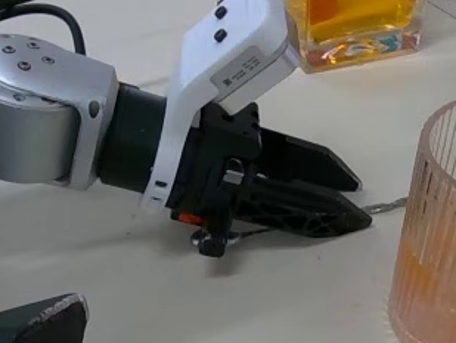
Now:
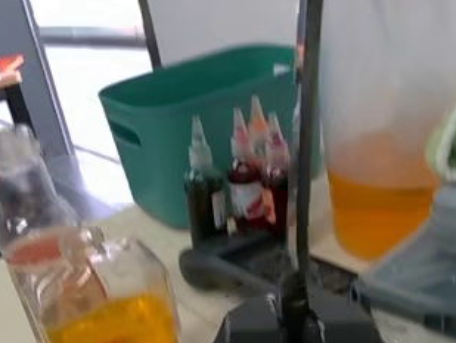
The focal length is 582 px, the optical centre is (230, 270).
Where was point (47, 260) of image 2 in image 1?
out of view
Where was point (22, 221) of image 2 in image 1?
out of view
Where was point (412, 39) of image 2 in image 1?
out of view
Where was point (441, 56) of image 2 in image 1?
out of view
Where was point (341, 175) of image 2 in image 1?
out of view
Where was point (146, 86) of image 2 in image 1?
out of view
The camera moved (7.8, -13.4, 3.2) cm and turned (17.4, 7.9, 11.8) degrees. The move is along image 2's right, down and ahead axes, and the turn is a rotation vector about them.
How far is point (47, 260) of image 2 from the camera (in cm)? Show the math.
Match in image 1: out of view, so can't triangulate
Depth ≈ 42.5 cm
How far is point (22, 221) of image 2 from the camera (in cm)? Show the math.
Match in image 1: out of view, so can't triangulate
Depth ≈ 42.1 cm
